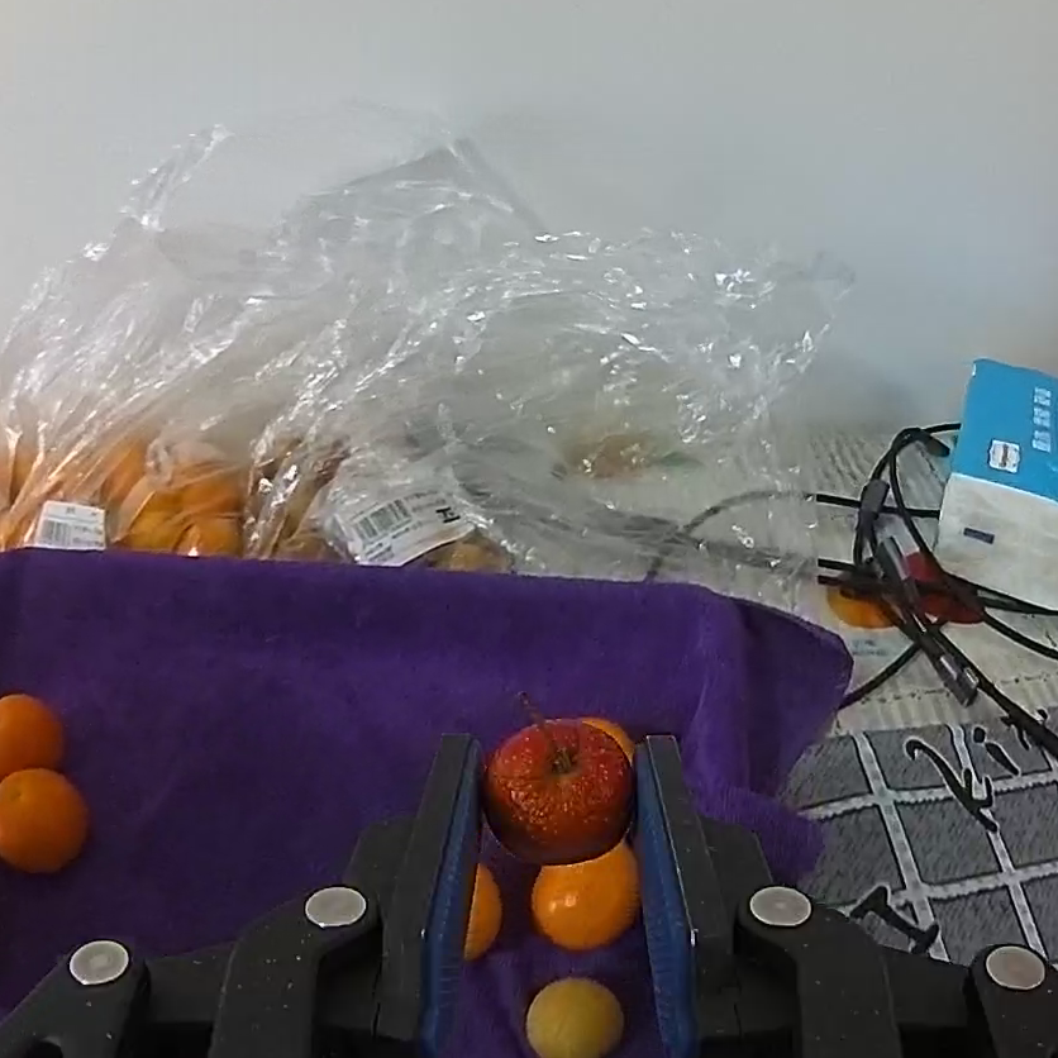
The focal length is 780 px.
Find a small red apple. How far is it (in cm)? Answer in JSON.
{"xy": [558, 781], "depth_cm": 11.2}
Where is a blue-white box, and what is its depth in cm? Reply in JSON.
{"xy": [1030, 501], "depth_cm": 29.6}
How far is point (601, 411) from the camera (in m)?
0.361
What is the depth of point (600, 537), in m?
0.329
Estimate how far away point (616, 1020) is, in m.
0.182
